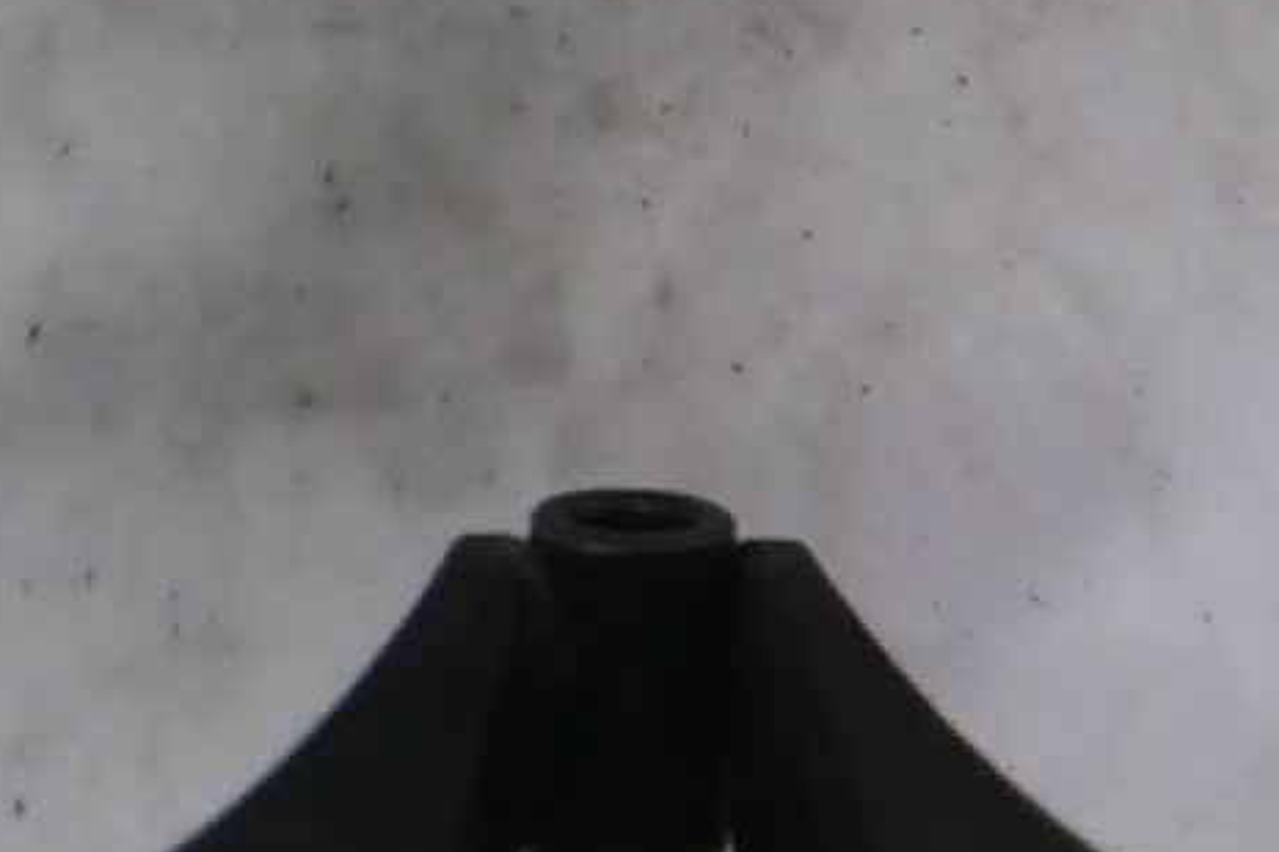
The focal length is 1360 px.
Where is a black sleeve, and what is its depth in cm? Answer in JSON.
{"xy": [629, 715], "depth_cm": 10.5}
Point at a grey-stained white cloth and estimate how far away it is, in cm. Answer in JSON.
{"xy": [541, 67], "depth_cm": 15.7}
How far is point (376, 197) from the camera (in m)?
0.15
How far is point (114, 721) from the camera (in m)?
0.15
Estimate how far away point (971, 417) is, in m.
0.17
